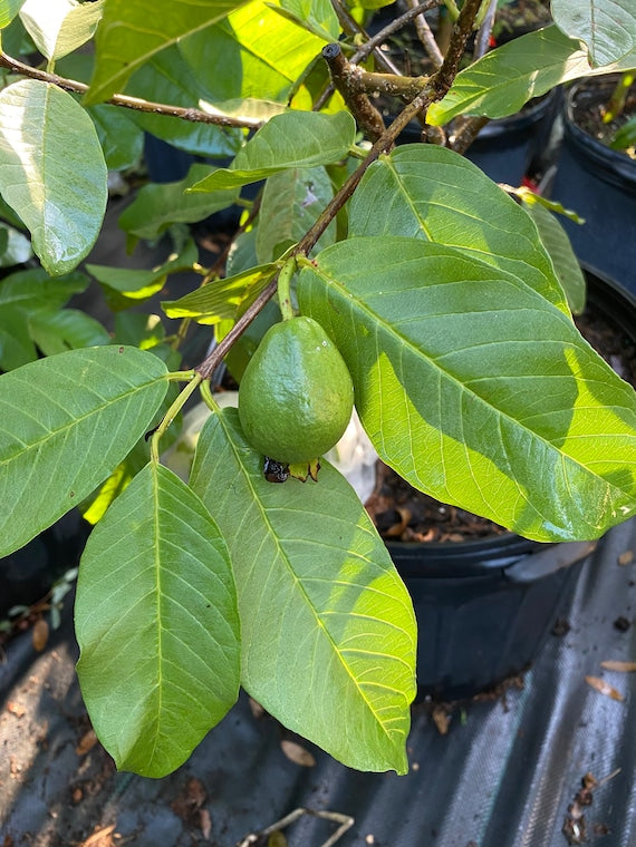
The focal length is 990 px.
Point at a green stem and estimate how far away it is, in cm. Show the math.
Location: (174, 409)
Endpoints: (151, 460), (194, 371)
Size in the image = sqrt((194 - 151)^2 + (460 - 371)^2) = 99 px
Actual size ≈ 3.6 cm
Distance = focal length * actual size / size in the image = 990 * 3.6 / 99 = 36.0 cm
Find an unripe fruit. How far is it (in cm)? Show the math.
Location: (295, 392)
Endpoints: (289, 463), (302, 317)
Size in the image = sqrt((302 - 289)^2 + (463 - 317)^2) = 147 px
Actual size ≈ 4.9 cm
Distance = focal length * actual size / size in the image = 990 * 4.9 / 147 = 33.0 cm
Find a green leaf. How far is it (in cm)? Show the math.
Location: (311, 603)
Endpoints: (224, 409), (388, 767)
Size in the image = sqrt((388 - 224)^2 + (767 - 409)^2) = 394 px
Actual size ≈ 14.0 cm
Distance = focal length * actual size / size in the image = 990 * 14.0 / 394 = 35.2 cm
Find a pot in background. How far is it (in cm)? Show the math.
Location: (596, 188)
Endpoints: (580, 81), (625, 286)
Size in the image = sqrt((625 - 580)^2 + (286 - 81)^2) = 210 px
Actual size ≈ 21.3 cm
Distance = focal length * actual size / size in the image = 990 * 21.3 / 210 = 100.4 cm
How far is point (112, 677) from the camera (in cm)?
34.1
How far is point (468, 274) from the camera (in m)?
0.333
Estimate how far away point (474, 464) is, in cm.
33.4
